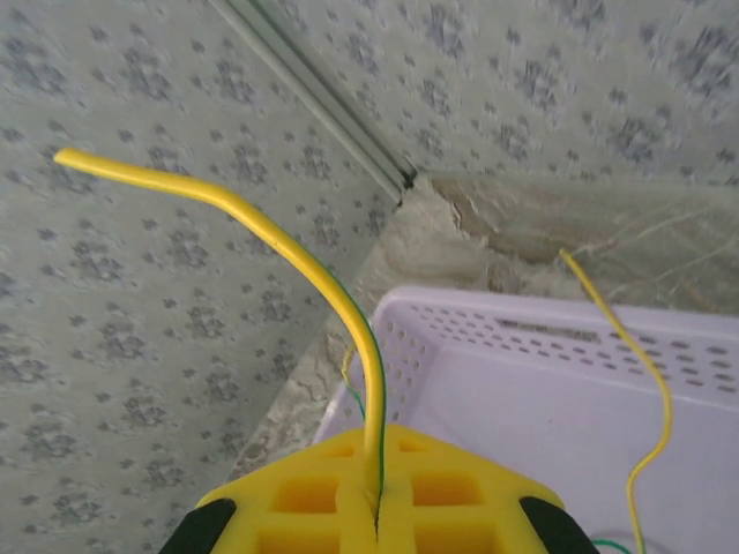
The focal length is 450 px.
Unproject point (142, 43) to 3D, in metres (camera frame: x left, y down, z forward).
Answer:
(0.215, -0.221, 0.420)

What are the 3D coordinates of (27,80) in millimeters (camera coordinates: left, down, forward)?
(290, -167, 377)

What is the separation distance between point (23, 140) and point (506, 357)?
443 mm

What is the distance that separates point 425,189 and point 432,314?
24.2 centimetres

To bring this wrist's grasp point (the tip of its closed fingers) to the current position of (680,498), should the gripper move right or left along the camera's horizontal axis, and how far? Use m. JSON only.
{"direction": "right", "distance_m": 0.168}

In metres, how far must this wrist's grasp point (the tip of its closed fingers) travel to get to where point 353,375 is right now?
0.248

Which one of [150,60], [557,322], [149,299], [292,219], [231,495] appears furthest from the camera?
[292,219]

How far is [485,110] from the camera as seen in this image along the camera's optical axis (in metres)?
0.421

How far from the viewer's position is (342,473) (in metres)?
0.071

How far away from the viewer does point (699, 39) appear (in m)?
0.260

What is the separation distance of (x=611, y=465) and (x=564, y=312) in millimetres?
102

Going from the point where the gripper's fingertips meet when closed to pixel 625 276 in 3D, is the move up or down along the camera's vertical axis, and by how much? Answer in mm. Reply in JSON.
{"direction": "up", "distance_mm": 36}

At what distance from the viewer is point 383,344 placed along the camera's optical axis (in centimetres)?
35.0

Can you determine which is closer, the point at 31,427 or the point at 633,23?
the point at 633,23

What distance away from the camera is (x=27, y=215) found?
0.395 m

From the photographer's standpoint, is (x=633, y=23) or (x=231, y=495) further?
(x=633, y=23)

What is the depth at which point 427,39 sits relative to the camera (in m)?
0.381

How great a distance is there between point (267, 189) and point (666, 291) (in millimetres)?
406

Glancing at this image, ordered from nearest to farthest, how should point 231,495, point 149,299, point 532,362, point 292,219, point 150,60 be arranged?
point 231,495 → point 532,362 → point 150,60 → point 149,299 → point 292,219

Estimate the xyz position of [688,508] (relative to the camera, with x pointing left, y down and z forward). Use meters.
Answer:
(-0.171, 0.124, 0.240)

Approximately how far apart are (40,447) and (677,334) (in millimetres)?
541

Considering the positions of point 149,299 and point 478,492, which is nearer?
point 478,492

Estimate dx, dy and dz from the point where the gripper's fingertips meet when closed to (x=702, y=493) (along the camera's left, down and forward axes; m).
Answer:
(-0.176, 0.080, 0.146)

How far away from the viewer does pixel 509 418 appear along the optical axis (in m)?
0.327

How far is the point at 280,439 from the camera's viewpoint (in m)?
0.473

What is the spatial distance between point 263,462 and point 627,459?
1.130 ft

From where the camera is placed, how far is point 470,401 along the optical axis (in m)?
0.354
